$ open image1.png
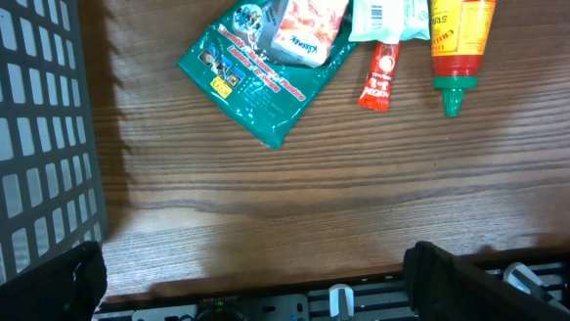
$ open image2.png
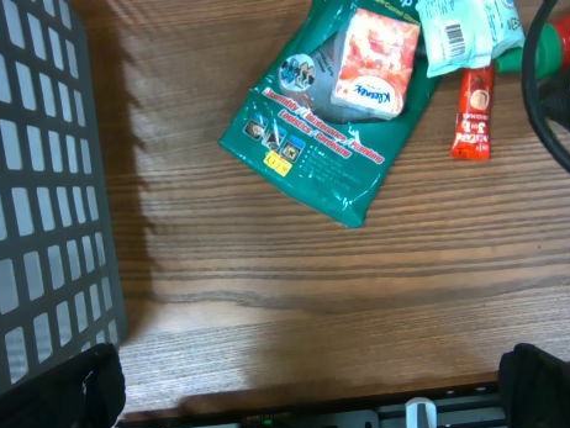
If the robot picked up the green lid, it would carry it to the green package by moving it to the left in the frame.
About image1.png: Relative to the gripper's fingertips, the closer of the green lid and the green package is the green package.
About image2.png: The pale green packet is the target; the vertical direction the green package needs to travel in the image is up.
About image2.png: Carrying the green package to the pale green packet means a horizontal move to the right in the frame.
